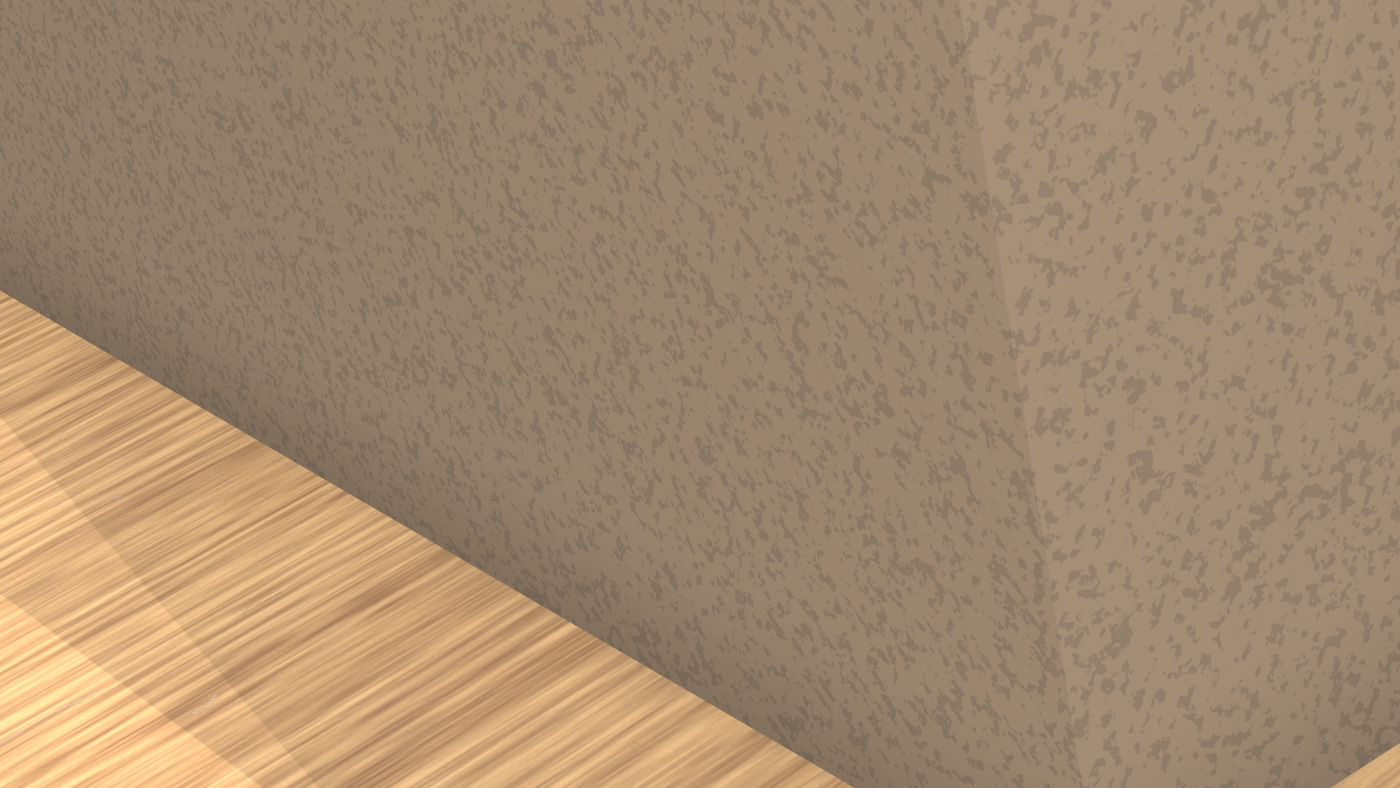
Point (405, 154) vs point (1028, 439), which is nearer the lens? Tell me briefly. That would be point (1028, 439).
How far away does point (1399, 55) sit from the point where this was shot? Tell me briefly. Roughly 57.7 cm.
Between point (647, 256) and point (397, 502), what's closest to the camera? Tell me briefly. Point (647, 256) is closer to the camera.
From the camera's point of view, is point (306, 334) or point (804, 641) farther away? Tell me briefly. That would be point (306, 334).
